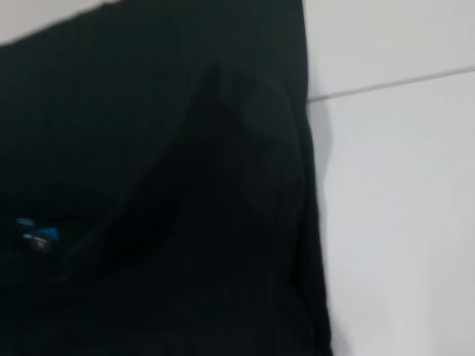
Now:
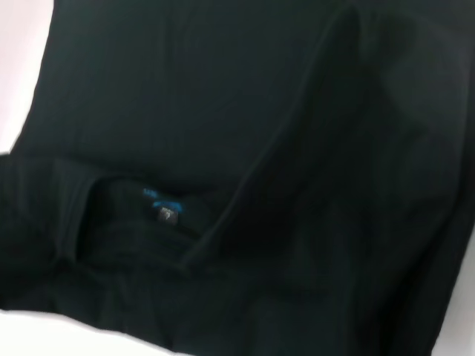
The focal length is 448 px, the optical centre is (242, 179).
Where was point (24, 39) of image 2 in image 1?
out of view
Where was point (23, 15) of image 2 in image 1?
out of view
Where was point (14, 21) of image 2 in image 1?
out of view
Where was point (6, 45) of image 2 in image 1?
out of view
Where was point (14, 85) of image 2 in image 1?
out of view
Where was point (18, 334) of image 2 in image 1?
out of view
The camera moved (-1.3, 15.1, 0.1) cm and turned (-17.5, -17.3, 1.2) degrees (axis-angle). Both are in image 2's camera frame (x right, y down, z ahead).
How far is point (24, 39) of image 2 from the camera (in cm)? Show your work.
Match in image 1: out of view, so can't triangulate
Estimated depth ≈ 63.0 cm
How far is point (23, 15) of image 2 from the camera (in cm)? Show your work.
Match in image 1: out of view, so can't triangulate
Estimated depth ≈ 65.3 cm
